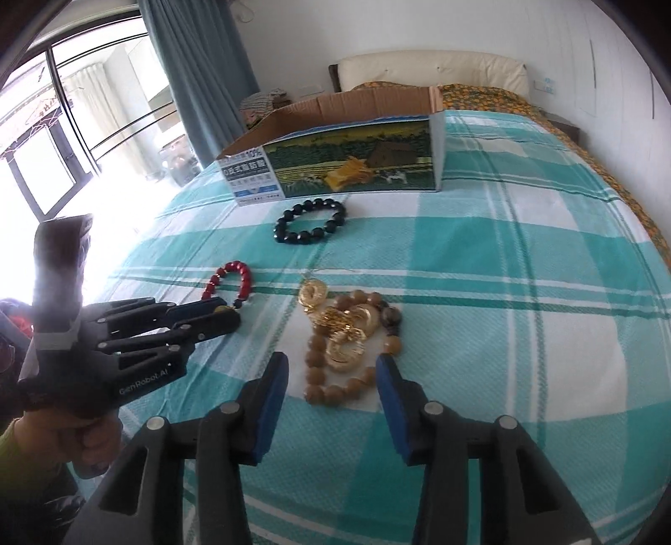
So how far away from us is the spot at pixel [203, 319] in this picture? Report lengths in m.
Looks like 0.168 m.
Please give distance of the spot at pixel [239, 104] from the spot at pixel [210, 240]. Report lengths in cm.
It's about 242.8 cm.
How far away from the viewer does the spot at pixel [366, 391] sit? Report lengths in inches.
Approximately 5.4 in.
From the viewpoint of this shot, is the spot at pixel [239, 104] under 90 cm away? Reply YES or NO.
NO
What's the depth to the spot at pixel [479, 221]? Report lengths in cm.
The depth is 20.0 cm.
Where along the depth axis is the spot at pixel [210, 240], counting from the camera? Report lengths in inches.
It's about 12.0 in away.
